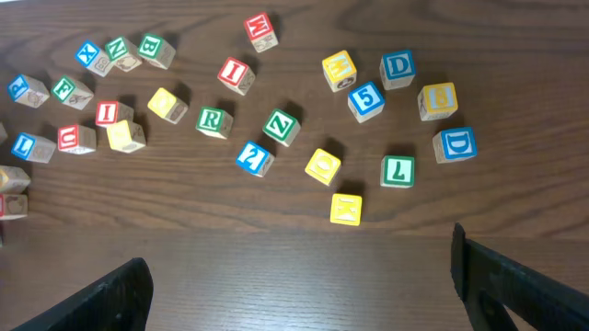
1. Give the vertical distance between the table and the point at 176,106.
It's 0.025 m up.
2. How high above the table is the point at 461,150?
Its height is 0.030 m.
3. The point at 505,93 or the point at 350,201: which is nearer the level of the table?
It's the point at 505,93.
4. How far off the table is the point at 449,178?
It's 0.000 m up.
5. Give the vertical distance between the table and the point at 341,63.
It's 0.031 m up.
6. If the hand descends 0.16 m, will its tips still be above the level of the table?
Yes.
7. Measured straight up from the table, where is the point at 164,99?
It's 0.032 m up.
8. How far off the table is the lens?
It's 0.349 m up.
